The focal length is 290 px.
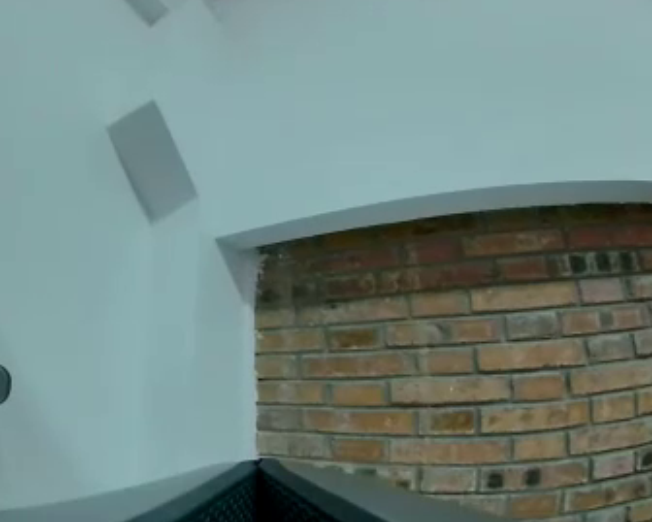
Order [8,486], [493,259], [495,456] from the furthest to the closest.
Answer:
[493,259] → [495,456] → [8,486]

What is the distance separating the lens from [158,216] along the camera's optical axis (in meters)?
0.58

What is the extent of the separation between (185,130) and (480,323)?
2.443 ft

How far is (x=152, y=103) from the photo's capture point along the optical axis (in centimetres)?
47.0

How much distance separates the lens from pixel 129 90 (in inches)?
23.26

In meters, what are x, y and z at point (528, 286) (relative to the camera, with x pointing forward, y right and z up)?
(0.555, 0.409, -0.036)

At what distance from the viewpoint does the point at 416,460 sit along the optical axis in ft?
1.58

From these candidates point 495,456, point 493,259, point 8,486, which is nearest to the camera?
point 8,486

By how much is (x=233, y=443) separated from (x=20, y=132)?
731 mm

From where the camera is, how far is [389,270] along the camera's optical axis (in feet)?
2.07

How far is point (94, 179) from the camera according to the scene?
47.0 cm

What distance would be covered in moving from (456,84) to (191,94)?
628 millimetres

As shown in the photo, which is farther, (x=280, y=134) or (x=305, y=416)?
(x=280, y=134)

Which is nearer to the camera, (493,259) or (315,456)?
(315,456)

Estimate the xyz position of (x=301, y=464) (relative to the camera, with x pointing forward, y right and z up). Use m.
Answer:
(0.520, -0.035, -0.426)

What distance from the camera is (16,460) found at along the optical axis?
206mm

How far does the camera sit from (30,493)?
20.1 cm

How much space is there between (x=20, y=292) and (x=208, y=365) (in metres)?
0.35

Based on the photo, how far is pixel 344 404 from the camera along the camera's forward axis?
55.2 centimetres

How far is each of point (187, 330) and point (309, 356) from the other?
0.27m

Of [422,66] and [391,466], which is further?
[422,66]

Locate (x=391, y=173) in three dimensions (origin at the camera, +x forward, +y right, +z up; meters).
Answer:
(0.532, 0.117, 0.156)

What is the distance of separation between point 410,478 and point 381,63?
86.7cm
